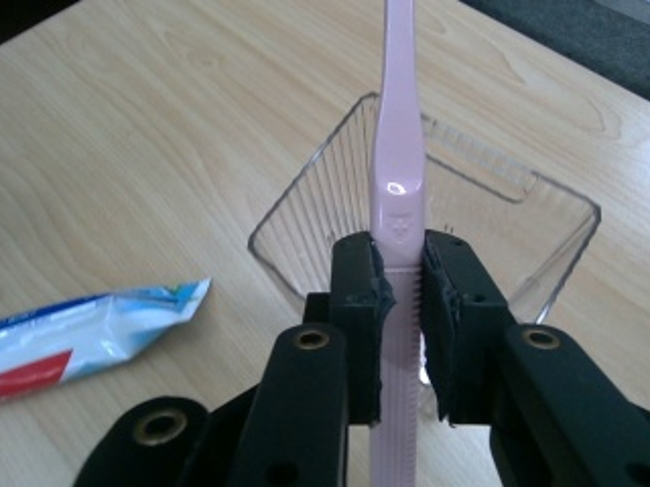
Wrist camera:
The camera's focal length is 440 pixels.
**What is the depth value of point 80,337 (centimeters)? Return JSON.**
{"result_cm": 25.4}

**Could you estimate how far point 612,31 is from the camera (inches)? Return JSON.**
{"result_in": 45.7}

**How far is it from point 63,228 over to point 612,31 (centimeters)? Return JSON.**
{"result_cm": 141.4}

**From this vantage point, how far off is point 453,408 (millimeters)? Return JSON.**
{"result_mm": 77}

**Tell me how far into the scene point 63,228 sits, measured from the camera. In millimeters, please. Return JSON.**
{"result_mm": 326}

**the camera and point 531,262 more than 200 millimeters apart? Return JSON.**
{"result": true}

